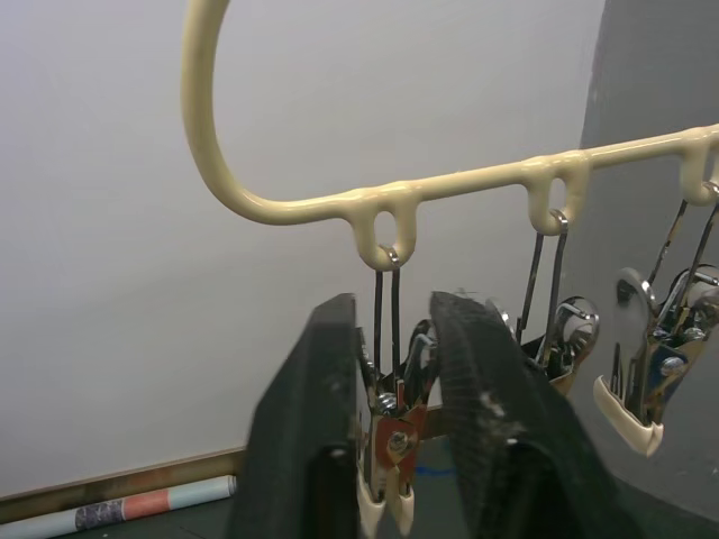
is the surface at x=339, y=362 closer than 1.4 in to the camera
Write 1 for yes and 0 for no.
0
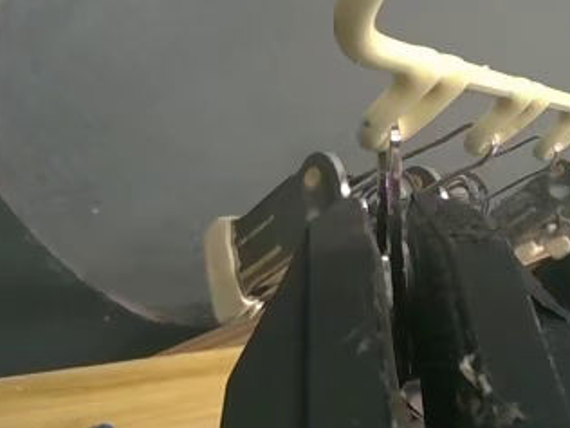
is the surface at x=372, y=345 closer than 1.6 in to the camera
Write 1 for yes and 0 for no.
0
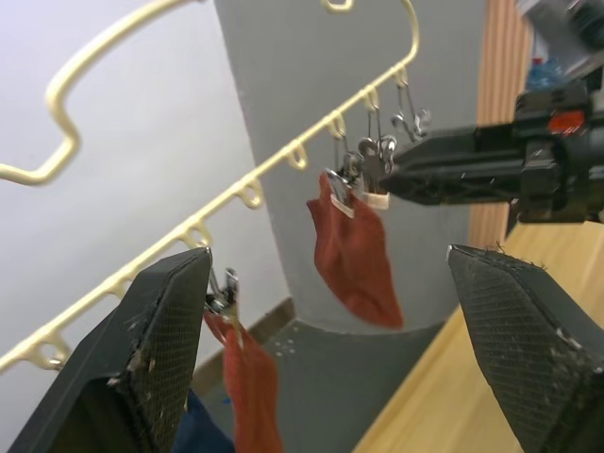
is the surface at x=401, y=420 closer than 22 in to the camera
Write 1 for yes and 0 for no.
1
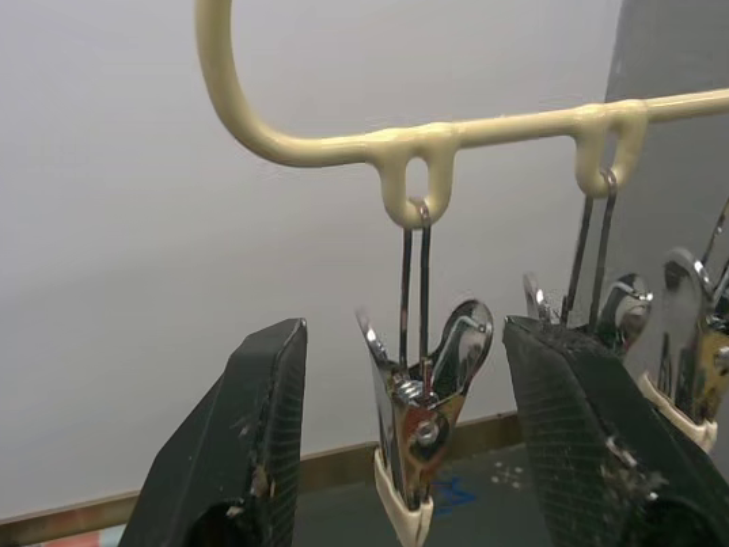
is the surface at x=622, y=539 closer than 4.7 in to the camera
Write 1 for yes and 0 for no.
1
